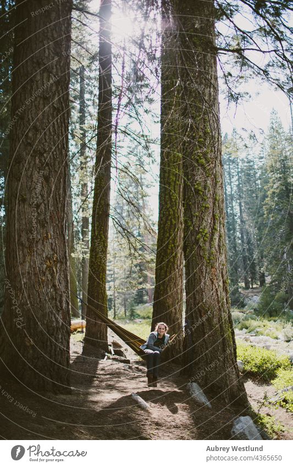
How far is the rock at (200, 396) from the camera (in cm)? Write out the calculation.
Edge pixels: (192, 382), (209, 408)
True span: about 35.0 cm
Apparent span = sqrt((209 - 192)^2 + (408 - 382)^2) = 31 px
Focal length: about 330 px
Depth = focal length * true span / apparent span = 330 * 35.0 / 31 = 372.6 cm
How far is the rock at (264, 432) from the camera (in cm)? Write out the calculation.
Edge pixels: (256, 425), (270, 439)
True span: about 19.3 cm
Apparent span = sqrt((270 - 256)^2 + (439 - 425)^2) = 20 px
Depth = focal length * true span / apparent span = 330 * 19.3 / 20 = 318.4 cm
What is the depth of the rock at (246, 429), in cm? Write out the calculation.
Edge pixels: (231, 431), (259, 431)
True span: about 26.5 cm
Apparent span = 259 - 231 = 28 px
Depth = focal length * true span / apparent span = 330 * 26.5 / 28 = 312.3 cm
